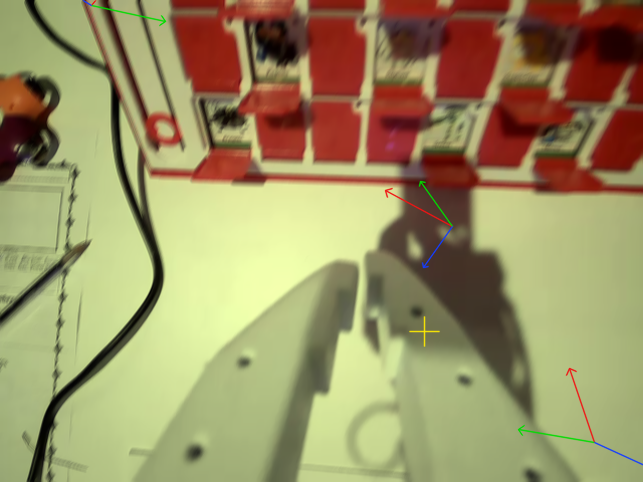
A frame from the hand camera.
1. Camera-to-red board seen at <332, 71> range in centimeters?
17.7 cm
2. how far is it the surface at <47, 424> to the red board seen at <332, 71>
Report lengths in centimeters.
27.7 cm
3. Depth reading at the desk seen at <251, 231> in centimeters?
22.7 cm
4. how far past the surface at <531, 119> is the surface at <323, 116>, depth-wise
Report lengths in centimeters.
3.2 cm
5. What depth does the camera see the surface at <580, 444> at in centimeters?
20.2 cm
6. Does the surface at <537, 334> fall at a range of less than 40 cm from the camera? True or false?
true
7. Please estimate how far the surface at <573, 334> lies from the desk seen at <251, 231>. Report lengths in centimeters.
20.7 cm
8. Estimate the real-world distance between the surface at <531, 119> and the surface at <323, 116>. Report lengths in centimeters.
10.2 cm
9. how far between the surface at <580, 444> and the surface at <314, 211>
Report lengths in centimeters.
21.1 cm
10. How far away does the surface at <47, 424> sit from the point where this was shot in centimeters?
21.9 cm
